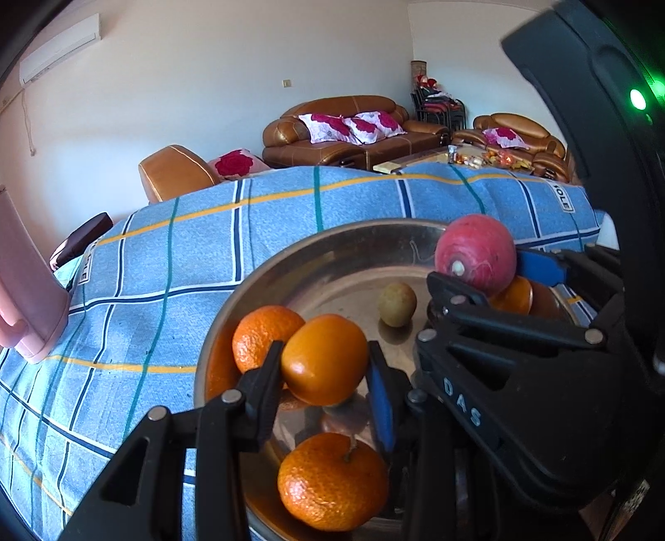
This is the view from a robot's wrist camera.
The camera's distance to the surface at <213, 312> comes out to 0.20 meters.
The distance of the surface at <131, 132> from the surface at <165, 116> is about 0.33 meters.
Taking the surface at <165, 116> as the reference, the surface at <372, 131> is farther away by 0.62 meters.
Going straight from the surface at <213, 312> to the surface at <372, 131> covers 2.51 meters.
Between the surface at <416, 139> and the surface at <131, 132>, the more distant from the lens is the surface at <416, 139>.
